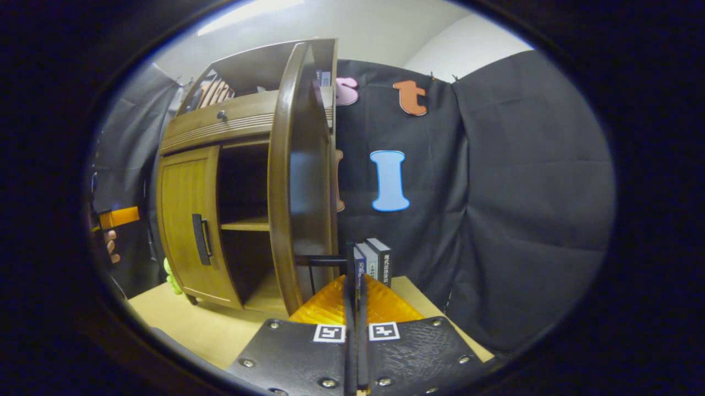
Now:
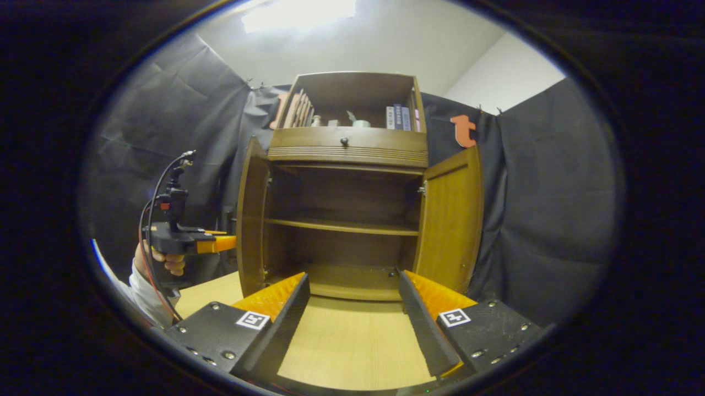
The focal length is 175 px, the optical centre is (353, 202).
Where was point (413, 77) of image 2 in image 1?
[335, 40]
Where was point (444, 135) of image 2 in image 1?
[385, 102]
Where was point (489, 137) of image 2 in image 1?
[444, 104]
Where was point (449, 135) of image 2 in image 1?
[391, 101]
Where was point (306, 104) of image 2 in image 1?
[221, 89]
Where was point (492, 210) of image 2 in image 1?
[452, 187]
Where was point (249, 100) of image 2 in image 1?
[176, 97]
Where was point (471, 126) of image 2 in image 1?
[420, 92]
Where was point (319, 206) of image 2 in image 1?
[232, 201]
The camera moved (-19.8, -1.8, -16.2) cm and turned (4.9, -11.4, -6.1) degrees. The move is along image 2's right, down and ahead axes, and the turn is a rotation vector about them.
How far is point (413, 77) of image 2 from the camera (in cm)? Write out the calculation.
Match in image 1: (335, 40)
Lens distortion: too large to triangulate
Estimated depth ≈ 57.8 cm
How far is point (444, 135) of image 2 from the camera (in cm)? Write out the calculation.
Match in image 1: (385, 102)
Lens distortion: too large to triangulate
Estimated depth ≈ 89.6 cm
